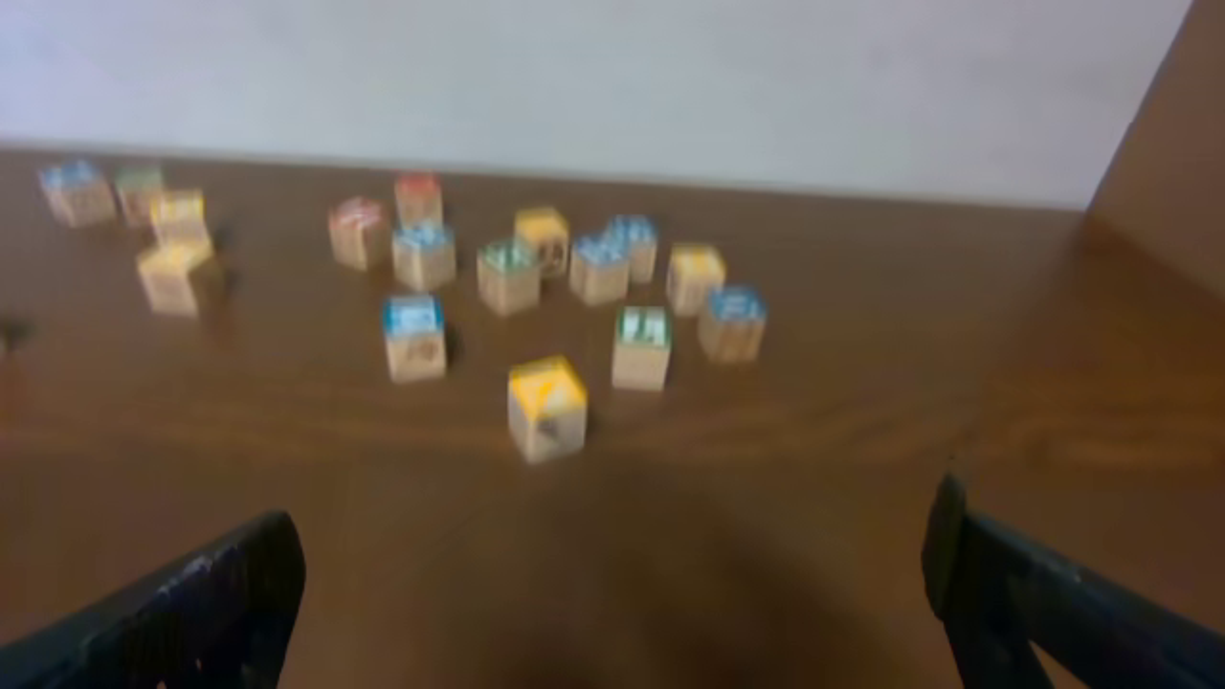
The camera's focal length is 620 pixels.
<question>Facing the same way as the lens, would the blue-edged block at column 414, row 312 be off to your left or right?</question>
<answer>left</answer>
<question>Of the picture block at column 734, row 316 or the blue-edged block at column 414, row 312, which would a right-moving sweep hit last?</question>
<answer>the picture block</answer>
